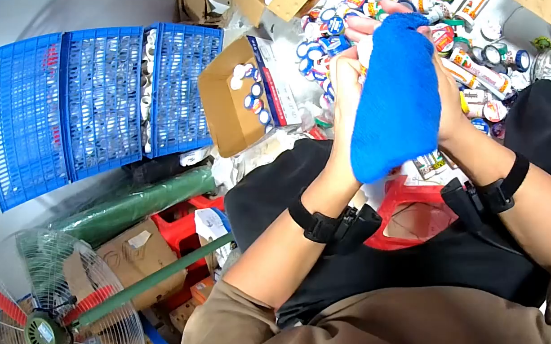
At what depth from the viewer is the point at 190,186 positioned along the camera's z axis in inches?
61.22

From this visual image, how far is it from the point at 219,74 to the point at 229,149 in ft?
1.315

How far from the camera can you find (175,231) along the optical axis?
1.409 meters

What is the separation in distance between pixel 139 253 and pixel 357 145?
125.4cm

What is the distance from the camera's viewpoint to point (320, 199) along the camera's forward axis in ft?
0.965

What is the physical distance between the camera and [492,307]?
0.181m

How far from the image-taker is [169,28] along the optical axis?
118.1 cm

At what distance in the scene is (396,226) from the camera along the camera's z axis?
97.1 cm

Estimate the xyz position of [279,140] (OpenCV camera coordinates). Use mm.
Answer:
(15, -145, 1270)

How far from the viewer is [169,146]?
1.383 m

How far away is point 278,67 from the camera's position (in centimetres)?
115.6

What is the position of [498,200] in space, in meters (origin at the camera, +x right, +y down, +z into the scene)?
(0.229, 0.026, 0.218)

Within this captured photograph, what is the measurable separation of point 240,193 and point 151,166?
0.944 meters

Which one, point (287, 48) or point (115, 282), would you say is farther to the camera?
point (287, 48)

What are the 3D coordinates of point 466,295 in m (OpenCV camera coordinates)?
(0.201, 0.135, 0.225)

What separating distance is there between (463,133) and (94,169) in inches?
55.02

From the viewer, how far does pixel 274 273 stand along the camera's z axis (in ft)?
1.045

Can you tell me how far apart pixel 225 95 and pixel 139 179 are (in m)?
0.629

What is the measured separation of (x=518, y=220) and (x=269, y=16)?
1323 mm
